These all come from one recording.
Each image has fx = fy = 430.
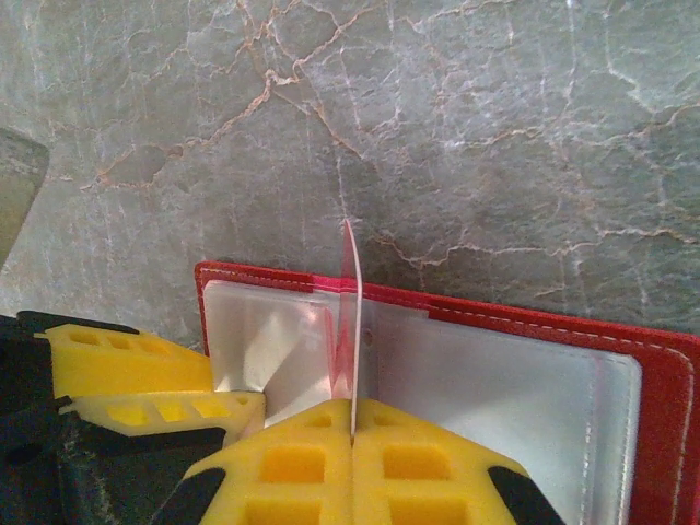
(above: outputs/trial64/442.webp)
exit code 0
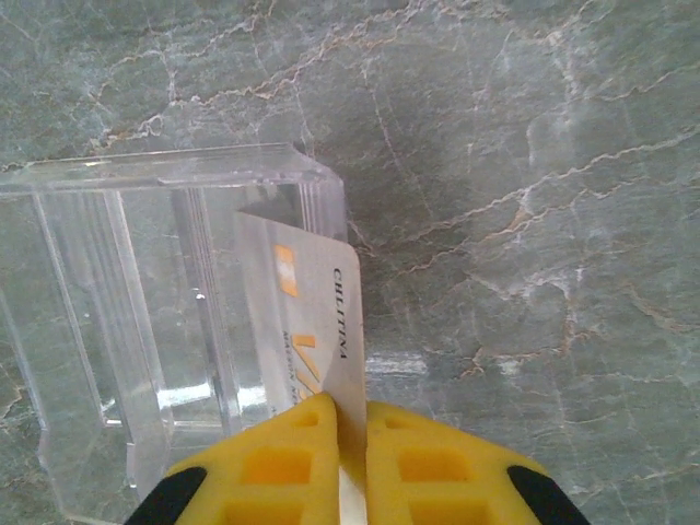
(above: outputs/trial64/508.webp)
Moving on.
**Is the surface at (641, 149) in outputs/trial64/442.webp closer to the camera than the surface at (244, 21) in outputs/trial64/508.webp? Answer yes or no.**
Yes.

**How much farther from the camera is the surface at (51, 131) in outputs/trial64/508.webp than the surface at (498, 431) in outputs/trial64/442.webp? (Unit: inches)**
1.5 inches.

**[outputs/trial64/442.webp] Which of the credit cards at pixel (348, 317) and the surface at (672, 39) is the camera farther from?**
The credit cards at pixel (348, 317).

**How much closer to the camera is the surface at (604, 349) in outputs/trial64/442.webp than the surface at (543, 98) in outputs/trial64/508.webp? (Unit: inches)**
1.3 inches.

